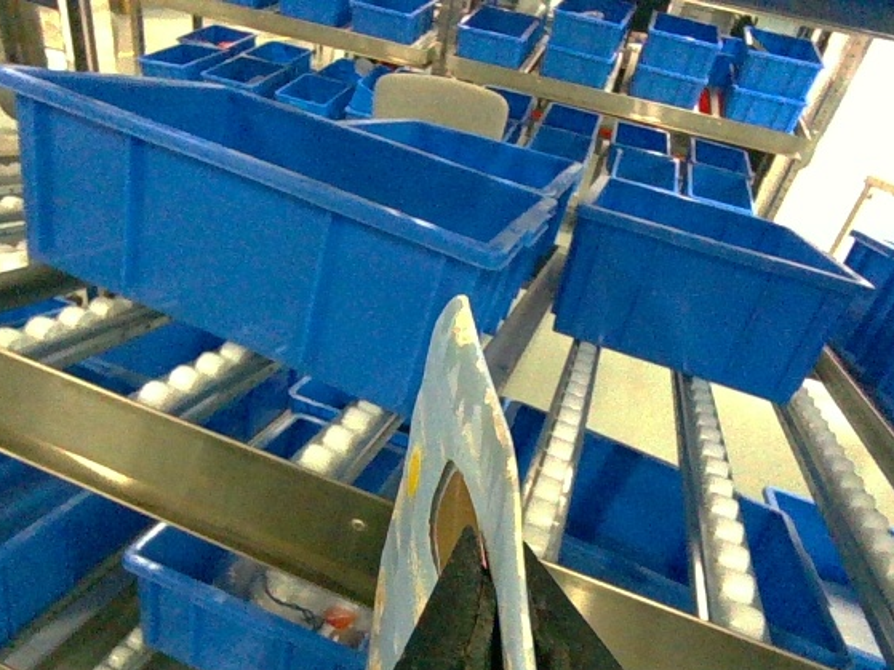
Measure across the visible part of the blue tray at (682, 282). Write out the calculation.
True span ≈ 33.0 cm
Edges: (572, 246), (832, 331)
Span in pixels = sqrt((832 - 572)^2 + (331 - 246)^2) = 274 px
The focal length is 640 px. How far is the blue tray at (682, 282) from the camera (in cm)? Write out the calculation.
Depth = focal length * true span / span in pixels = 640 * 33.0 / 274 = 77.1 cm
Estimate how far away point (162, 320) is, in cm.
69.3
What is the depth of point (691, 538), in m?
0.60
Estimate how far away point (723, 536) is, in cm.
57.8
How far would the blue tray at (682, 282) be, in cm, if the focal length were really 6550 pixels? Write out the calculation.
Depth = focal length * true span / span in pixels = 6550 * 33.0 / 274 = 788.9 cm
